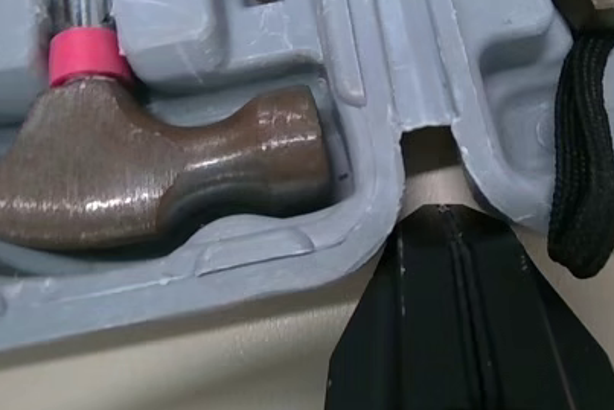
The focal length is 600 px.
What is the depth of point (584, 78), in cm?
9.4
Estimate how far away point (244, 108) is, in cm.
9.1
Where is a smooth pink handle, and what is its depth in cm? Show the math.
Location: (79, 52)
Opposite edges: (49, 57), (121, 54)
Apparent span = √((121 − 49)² + (57 − 54)²) = 72 px
Physical span ≈ 1.1 cm
Depth = focal length × physical span ÷ apparent span = 600 × 1.1 ÷ 72 = 9.2 cm
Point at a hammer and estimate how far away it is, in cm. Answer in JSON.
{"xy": [96, 174], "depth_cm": 8.7}
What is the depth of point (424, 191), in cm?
9.2
